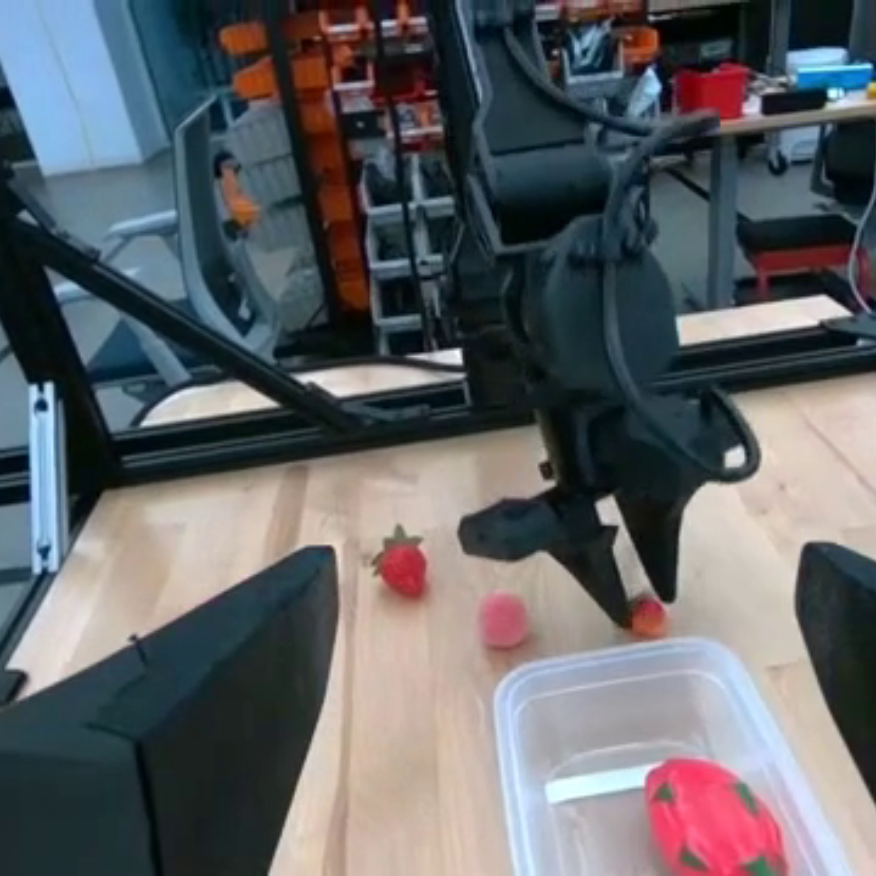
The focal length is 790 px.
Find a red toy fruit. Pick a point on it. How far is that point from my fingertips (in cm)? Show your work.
Where the fingertips would meet: pixel (566, 576), depth ≈ 10.9 cm
Red toy fruit: pixel (711, 818), depth ≈ 31.5 cm
Ahead = object depth - fingertip depth = 31.5 - 10.9 = 20.6 cm
Right of the fingertips ≈ 7.9 cm
Down from the fingertips ≈ 13.3 cm
Total distance = √(ahead² + right² + down²) = √(20.6² + 7.9² + 13.3²) = 25.8 cm
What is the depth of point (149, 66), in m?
5.02
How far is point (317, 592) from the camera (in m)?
0.10
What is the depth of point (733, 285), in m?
2.75
